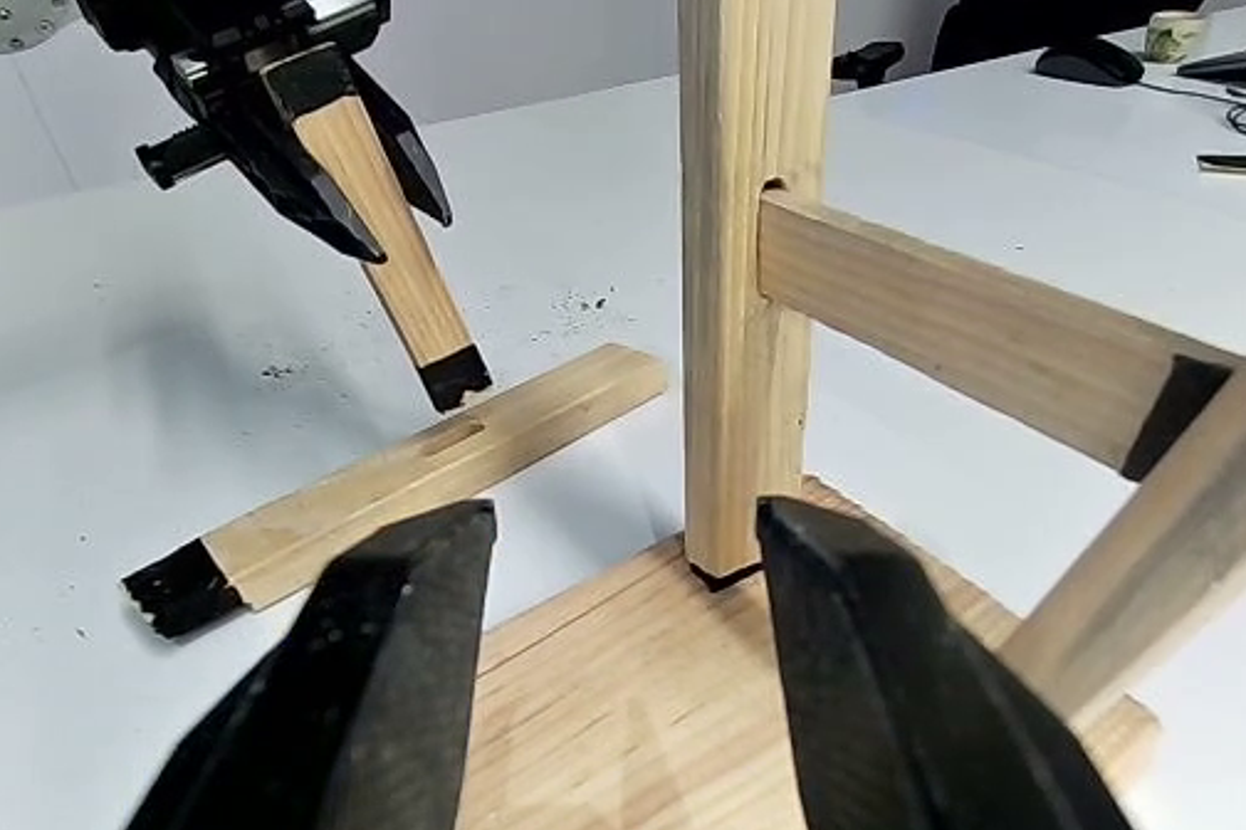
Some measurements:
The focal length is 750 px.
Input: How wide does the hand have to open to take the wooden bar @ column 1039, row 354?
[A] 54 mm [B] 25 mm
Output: [B]
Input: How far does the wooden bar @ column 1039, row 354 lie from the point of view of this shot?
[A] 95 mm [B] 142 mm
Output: [B]
